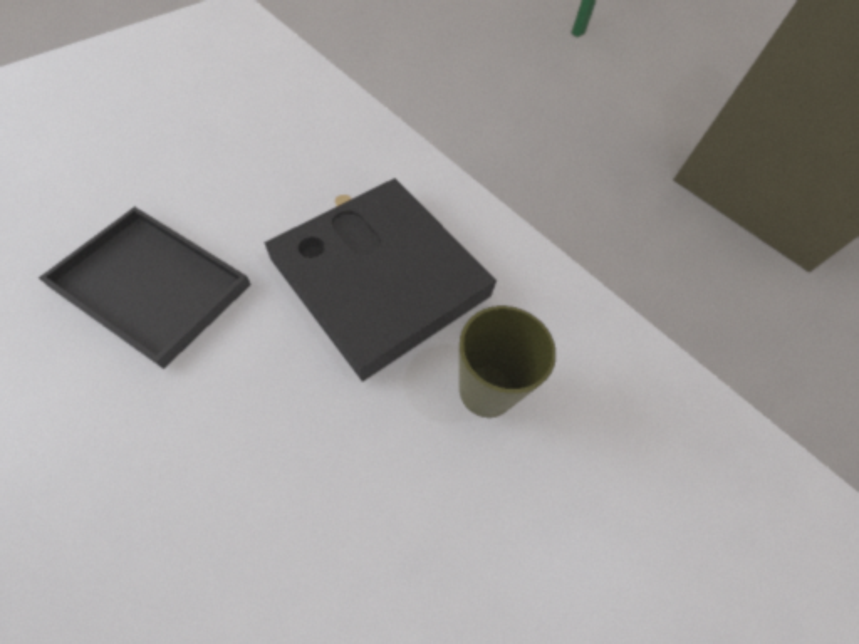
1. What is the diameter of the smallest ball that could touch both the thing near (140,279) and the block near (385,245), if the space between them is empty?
2.8 centimetres
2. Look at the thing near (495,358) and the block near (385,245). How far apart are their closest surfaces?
4.2 centimetres
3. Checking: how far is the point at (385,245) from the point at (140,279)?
22.8 centimetres
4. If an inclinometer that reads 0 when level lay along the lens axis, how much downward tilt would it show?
60 degrees
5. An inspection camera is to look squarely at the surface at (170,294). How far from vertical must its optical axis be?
0 degrees
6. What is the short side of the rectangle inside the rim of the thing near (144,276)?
9.6 centimetres
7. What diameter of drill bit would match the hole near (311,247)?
2.5 centimetres
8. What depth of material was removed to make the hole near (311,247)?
1.4 centimetres
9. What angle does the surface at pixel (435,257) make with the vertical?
90 degrees
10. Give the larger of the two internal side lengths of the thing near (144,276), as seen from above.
13.8 centimetres
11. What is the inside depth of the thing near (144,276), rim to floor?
1.0 centimetres
